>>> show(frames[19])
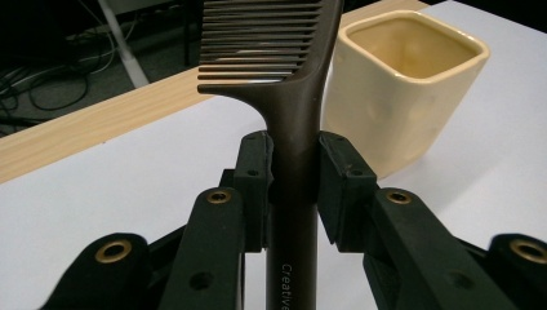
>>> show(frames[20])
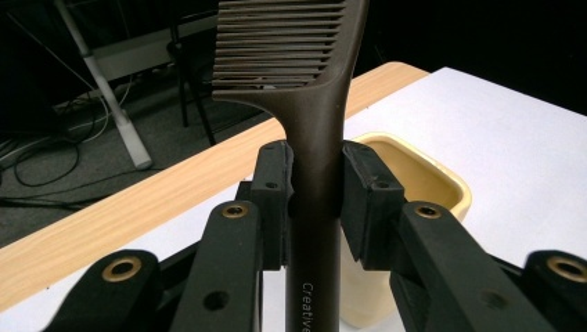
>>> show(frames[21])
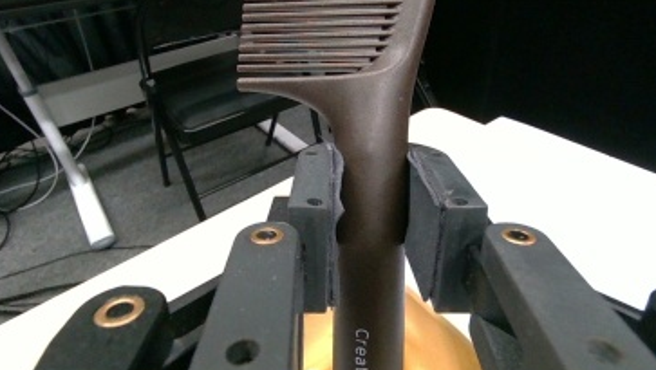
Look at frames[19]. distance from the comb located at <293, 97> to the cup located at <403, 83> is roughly 104 millimeters
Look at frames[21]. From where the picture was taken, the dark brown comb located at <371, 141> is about 98 millimeters away.
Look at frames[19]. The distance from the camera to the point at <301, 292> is 100 millimeters.
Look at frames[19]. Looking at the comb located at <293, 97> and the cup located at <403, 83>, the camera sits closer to the comb.
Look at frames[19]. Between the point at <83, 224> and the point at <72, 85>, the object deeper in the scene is the point at <72, 85>.
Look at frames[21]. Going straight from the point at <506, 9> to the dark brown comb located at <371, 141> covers 1209 millimeters.
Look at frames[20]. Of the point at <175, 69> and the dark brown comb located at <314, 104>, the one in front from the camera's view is the dark brown comb located at <314, 104>.
